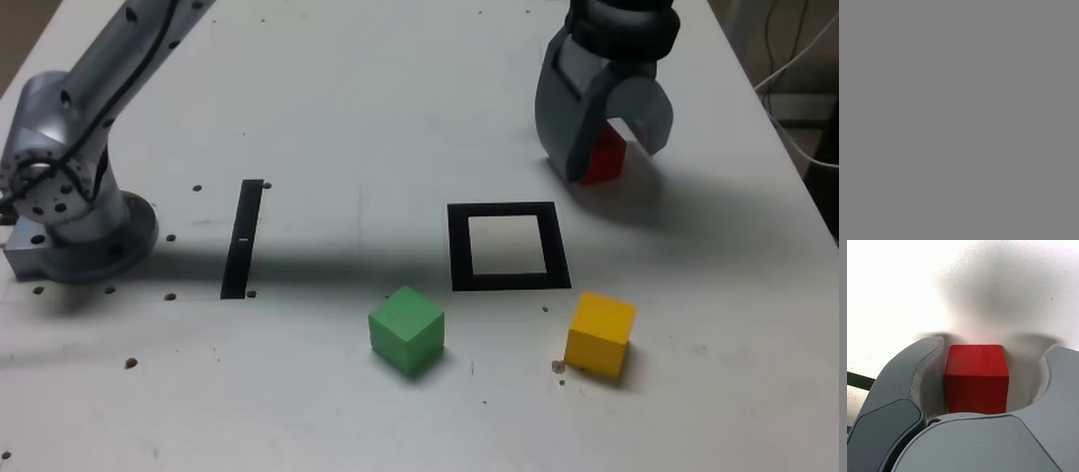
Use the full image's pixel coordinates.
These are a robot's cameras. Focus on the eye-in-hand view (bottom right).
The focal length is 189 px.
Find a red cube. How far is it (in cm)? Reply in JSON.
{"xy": [976, 378], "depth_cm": 11.5}
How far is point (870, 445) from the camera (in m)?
0.061
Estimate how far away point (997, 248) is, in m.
0.113
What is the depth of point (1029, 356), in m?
0.147
